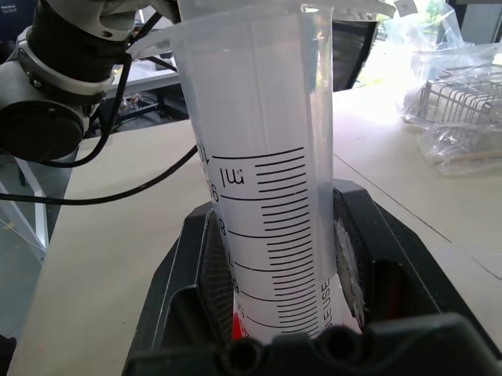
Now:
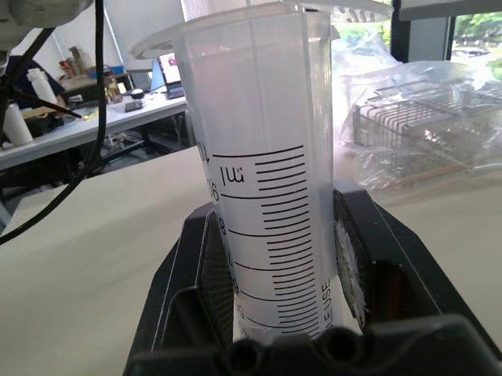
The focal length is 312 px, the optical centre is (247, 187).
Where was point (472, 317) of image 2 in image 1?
on the gripper
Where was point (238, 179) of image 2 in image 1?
moved
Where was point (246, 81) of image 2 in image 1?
moved
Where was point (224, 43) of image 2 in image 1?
moved
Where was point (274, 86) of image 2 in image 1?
moved
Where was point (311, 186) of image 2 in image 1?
moved
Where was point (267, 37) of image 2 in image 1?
moved
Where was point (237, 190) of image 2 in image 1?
moved
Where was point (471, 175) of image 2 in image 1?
out of view
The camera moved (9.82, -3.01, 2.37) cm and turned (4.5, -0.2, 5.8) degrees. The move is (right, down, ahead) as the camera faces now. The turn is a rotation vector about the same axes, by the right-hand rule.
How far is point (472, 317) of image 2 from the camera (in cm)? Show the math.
In image 1: it moves with the camera, so can't triangulate
Depth by eye ≈ 5.7 cm
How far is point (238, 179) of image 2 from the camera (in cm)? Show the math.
In image 1: it moved, so can't triangulate
Depth by eye ≈ 7.2 cm
